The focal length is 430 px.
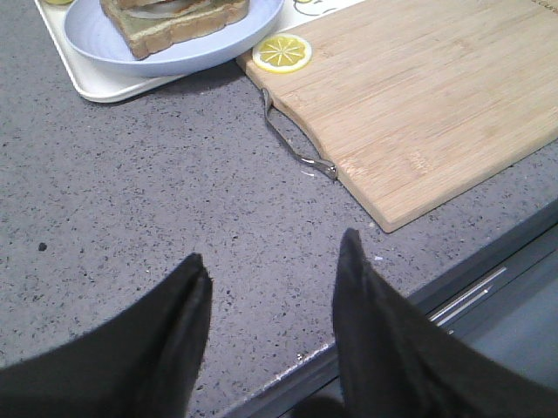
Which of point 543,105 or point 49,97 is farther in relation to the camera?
point 49,97

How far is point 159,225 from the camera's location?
31.9 cm

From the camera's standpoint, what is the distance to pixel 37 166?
0.359 m

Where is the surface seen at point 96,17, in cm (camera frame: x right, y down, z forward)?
(-19.8, -18.6, 46.6)

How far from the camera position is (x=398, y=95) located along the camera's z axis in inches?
14.62

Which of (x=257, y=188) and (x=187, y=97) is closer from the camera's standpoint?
(x=257, y=188)

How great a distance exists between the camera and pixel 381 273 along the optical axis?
288 millimetres

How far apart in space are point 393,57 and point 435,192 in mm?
157

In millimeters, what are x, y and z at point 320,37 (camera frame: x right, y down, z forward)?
(40, -151, 427)

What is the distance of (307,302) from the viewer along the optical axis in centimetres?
27.9

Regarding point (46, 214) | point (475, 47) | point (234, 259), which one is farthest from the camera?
point (475, 47)

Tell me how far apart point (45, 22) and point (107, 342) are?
0.495m

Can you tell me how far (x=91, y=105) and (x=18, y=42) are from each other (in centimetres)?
15.4

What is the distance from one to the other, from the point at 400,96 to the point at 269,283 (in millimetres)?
200

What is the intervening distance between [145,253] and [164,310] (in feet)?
0.759

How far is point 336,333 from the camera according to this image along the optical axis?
0.411ft

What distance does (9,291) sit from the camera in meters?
0.291

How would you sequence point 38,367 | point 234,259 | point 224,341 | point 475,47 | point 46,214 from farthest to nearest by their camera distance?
point 475,47 > point 46,214 > point 234,259 > point 224,341 > point 38,367

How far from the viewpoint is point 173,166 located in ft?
1.161

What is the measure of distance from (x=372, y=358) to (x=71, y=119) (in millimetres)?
381

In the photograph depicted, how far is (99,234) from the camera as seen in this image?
31.6 centimetres

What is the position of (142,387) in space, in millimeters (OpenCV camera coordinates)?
(-23, 33, 71)
